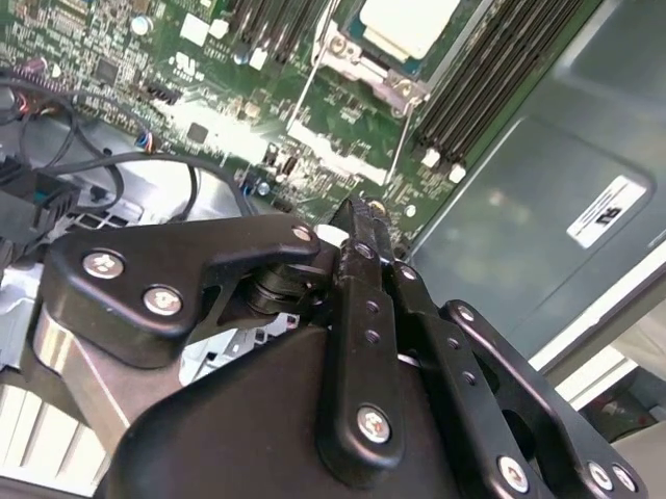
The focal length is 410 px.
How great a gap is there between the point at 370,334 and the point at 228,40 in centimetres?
20.7

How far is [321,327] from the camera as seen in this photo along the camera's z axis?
0.088m

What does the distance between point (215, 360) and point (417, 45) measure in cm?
21.2

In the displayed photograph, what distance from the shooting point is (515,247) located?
0.205 meters

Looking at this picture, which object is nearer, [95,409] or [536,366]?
[95,409]

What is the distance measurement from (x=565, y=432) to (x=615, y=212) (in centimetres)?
11.3

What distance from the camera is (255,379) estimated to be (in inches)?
2.69

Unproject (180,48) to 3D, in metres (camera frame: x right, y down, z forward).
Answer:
(-0.084, -0.112, 0.230)

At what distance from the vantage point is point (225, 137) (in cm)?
25.7

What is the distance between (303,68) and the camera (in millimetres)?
237

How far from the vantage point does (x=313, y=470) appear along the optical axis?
0.059m

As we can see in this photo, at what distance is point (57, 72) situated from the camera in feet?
0.767

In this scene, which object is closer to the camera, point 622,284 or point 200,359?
point 622,284

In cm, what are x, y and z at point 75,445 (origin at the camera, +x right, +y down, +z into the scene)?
(-25.6, 19.9, 41.0)

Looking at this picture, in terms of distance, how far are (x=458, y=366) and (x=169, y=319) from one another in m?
0.058

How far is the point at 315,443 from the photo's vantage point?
2.46 inches

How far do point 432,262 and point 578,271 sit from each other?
11.0 centimetres

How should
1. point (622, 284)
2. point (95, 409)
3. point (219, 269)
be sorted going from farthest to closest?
point (622, 284) > point (219, 269) > point (95, 409)

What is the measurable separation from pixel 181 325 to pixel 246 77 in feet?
0.677

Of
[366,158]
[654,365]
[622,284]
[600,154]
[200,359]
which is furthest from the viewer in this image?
[654,365]

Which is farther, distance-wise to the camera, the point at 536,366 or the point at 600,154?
the point at 600,154

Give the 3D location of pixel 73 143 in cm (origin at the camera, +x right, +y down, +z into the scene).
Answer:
(-16.1, -6.5, 25.6)

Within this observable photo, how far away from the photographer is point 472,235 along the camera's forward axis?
0.243m
